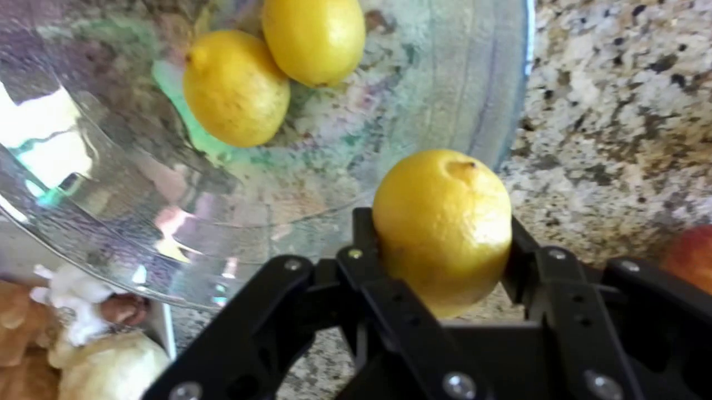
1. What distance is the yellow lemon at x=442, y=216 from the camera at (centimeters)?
It's 13 centimeters away.
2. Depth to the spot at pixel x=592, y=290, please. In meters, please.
Approximately 0.10 meters.
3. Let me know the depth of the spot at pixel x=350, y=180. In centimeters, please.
The depth is 32 centimeters.
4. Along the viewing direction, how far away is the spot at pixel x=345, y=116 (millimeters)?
296 millimeters, roughly.
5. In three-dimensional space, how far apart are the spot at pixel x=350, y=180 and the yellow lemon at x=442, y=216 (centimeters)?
Looks like 20 centimeters.
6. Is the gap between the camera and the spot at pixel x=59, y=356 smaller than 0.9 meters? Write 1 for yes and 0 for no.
1
